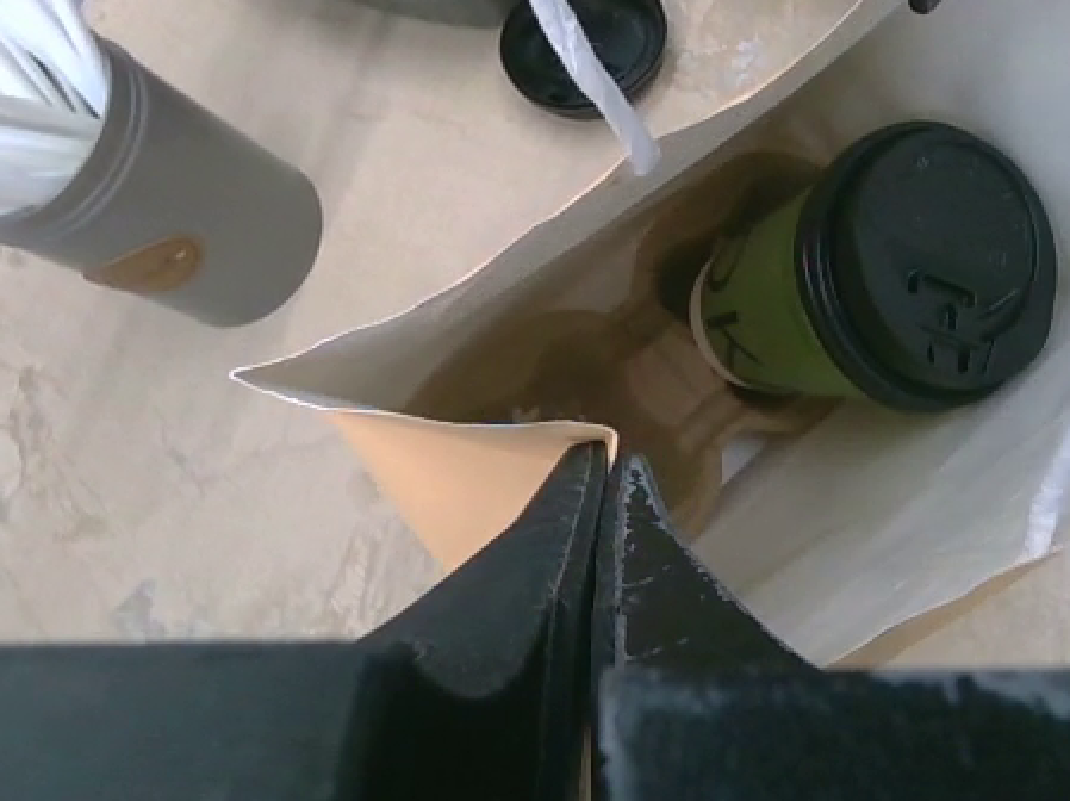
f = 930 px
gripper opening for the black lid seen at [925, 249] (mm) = 74
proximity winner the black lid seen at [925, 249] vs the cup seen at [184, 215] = black lid
